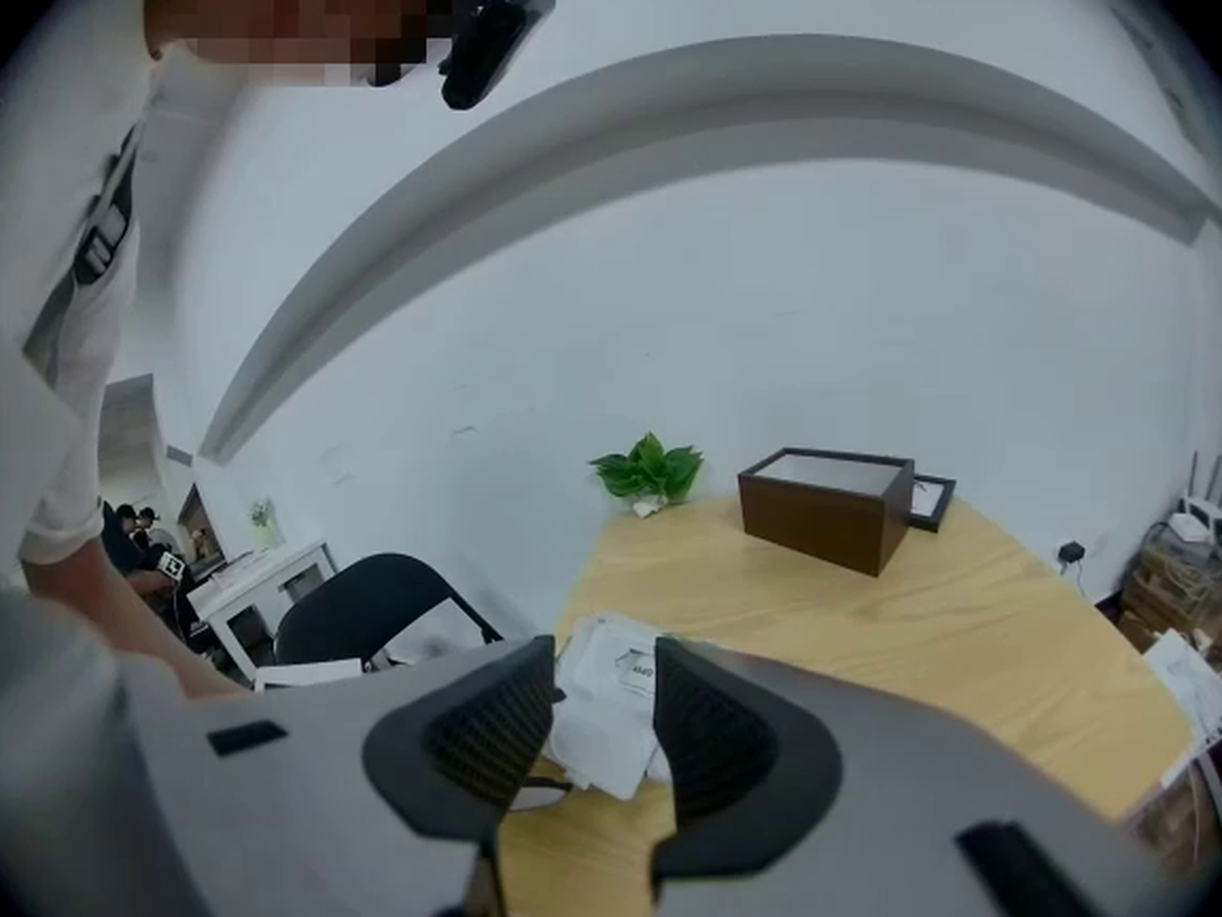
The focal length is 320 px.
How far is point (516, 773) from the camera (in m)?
0.071
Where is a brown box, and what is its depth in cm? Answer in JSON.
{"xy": [826, 508], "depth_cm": 33.1}
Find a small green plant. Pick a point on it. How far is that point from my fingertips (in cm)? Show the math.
Where the fingertips would meet: at (584, 631), depth ≈ 10.7 cm
Small green plant: at (650, 468), depth ≈ 59.0 cm
Ahead = object depth − fingertip depth = 59.0 − 10.7 = 48.3 cm
Right of the fingertips ≈ 9.2 cm
Down from the fingertips ≈ -7.7 cm
Distance = √(ahead² + right² + down²) = √(48.3² + 9.2² + (-7.7)²) = 49.8 cm
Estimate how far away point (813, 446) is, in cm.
54.4
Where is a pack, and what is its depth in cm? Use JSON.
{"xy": [609, 684], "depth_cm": 23.9}
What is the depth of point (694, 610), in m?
0.352
